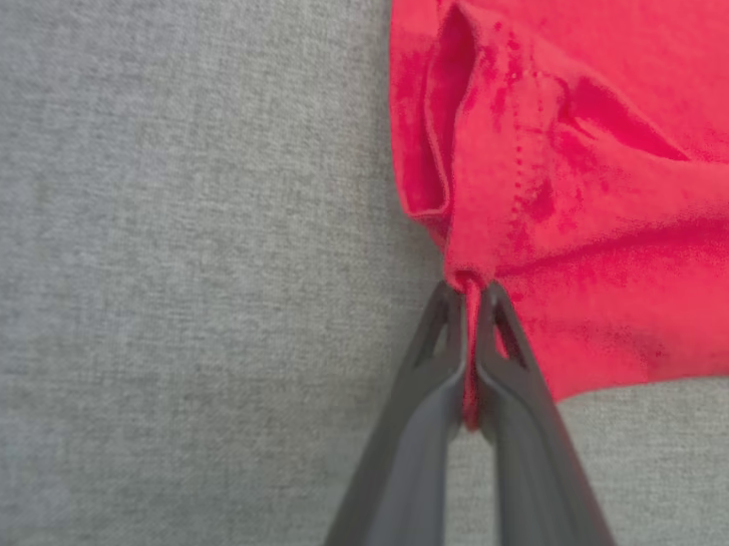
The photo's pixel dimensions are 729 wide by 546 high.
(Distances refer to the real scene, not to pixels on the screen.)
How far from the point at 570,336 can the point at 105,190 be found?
0.377ft

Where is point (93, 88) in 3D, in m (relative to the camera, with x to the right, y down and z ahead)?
(-0.059, -0.041, 0.117)

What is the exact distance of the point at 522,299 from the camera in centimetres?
12.3

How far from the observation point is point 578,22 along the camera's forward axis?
0.477ft

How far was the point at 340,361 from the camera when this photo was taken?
0.115 meters

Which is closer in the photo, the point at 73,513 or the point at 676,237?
the point at 73,513

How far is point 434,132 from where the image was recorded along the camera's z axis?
0.394 ft

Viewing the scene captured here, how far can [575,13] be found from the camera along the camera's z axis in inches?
5.74

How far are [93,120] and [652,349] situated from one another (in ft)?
0.491

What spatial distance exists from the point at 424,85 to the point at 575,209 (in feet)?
0.168

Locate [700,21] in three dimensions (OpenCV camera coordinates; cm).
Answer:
(11.8, -9.0, 15.2)

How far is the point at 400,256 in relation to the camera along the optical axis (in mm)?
119

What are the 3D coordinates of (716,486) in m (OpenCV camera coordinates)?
(0.103, 0.064, 0.127)

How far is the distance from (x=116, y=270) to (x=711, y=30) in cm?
19.7

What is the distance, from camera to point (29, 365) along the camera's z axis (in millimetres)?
108

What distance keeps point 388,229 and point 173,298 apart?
49 millimetres

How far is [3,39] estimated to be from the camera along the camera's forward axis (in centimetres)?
11.7

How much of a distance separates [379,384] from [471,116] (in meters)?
0.066

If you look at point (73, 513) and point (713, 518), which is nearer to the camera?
point (73, 513)

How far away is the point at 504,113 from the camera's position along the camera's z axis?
0.113m

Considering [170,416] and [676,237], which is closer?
[170,416]
